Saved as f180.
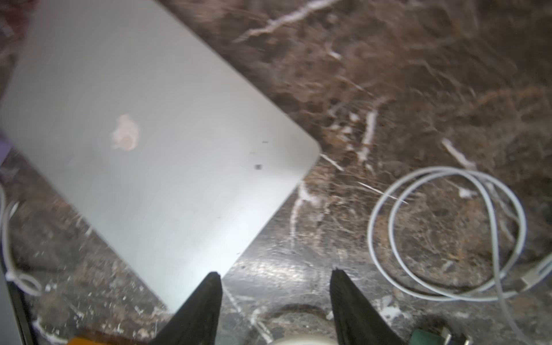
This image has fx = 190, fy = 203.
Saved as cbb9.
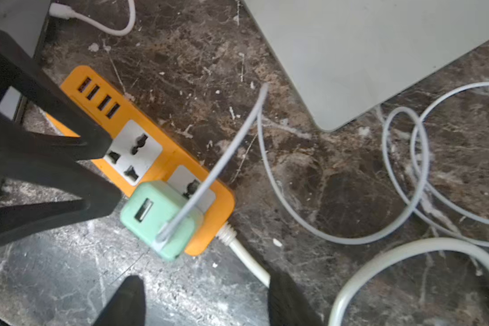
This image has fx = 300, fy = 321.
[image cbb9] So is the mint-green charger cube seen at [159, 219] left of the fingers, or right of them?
left

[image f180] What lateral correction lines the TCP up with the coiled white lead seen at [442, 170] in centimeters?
12.8 cm to the right

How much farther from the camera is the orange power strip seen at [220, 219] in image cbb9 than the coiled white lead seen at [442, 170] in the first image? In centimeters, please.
5.5 cm

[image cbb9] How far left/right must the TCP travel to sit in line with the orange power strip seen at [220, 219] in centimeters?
0.8 cm to the right

